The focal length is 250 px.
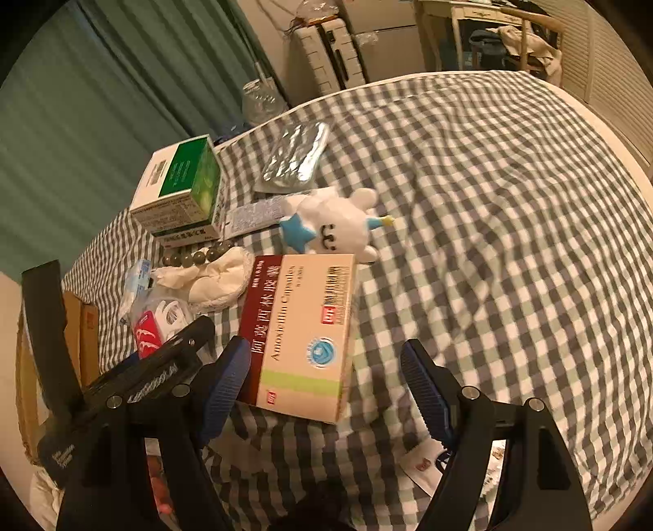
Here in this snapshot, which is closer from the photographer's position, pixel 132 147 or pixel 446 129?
pixel 446 129

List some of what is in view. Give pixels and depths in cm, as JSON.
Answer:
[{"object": "small sachet", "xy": [424, 466], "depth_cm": 10.8}, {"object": "plush toy", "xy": [338, 225], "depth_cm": 15.0}]

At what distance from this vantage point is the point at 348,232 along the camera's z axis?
0.151 m

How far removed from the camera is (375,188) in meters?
0.195

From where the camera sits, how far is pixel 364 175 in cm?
20.0

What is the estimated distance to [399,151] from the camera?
0.196m

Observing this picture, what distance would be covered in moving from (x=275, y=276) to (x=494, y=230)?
0.154 meters

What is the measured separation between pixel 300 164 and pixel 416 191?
105 mm

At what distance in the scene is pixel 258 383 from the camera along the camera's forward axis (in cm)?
13.3

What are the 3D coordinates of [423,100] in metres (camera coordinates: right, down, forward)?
(0.098, -0.176, 0.198)

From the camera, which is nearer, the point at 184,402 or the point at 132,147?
the point at 184,402

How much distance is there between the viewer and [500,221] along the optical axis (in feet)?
0.478

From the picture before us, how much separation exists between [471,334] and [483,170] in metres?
0.137

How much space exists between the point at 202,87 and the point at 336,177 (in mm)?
1828

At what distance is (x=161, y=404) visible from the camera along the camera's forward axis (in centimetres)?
6.1

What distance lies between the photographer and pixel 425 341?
13.7 cm

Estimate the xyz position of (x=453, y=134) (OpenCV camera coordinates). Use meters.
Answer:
(0.119, -0.130, 0.189)

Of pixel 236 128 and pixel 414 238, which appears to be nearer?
pixel 414 238
